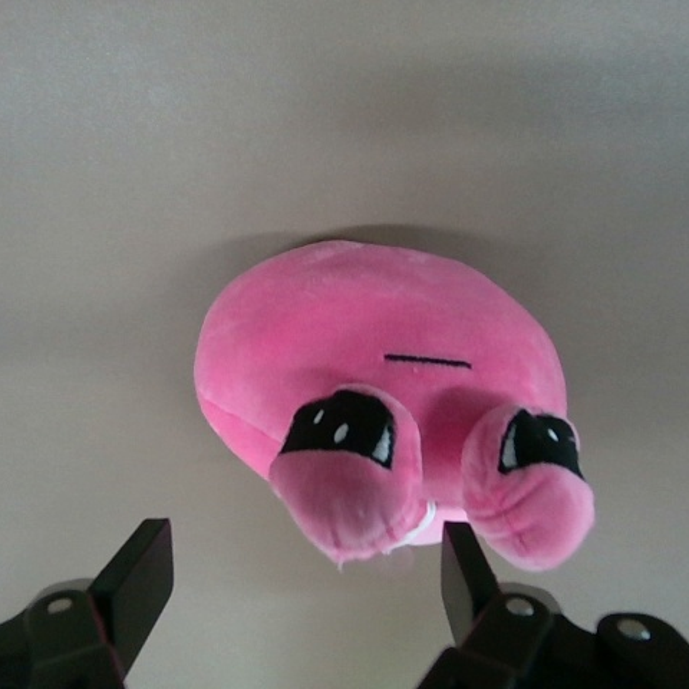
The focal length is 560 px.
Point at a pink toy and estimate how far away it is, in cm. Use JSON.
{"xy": [379, 381], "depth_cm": 21.5}
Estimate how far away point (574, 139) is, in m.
0.31
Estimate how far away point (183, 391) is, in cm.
36.7
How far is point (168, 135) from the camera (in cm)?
29.8
